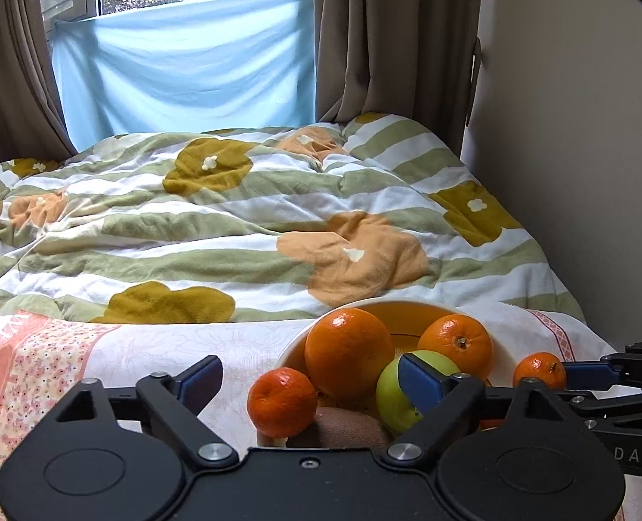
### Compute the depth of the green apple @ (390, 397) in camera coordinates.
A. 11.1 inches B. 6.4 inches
B

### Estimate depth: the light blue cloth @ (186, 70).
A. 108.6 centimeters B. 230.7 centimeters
A

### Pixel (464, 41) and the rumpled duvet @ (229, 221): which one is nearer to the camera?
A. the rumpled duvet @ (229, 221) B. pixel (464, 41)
A

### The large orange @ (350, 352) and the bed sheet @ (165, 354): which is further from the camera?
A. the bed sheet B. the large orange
A

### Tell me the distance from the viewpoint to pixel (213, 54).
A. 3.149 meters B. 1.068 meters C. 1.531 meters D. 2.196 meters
B

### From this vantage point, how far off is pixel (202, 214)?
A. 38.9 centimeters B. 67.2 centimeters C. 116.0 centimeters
B

